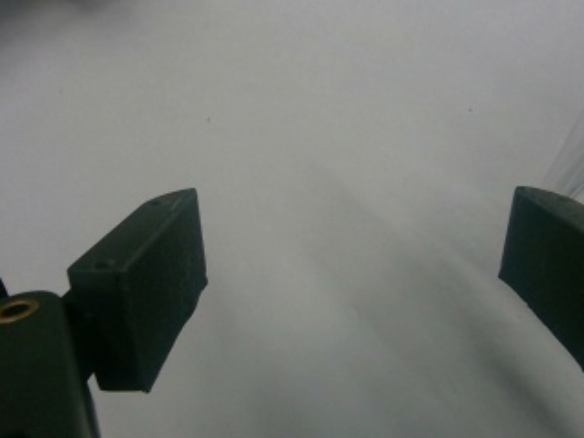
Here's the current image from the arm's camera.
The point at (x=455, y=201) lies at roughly 12.9 cm from the camera.
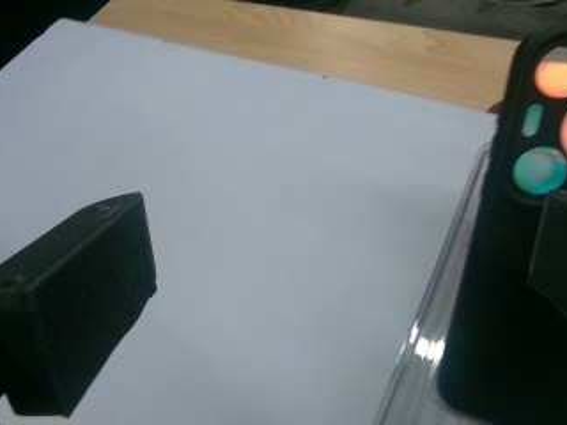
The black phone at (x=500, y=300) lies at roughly 14.4 cm from the camera.
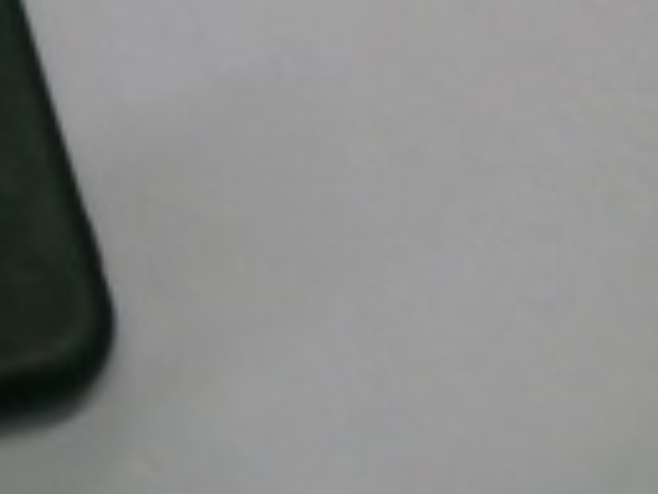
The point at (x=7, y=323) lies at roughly 15.3 cm from the camera.
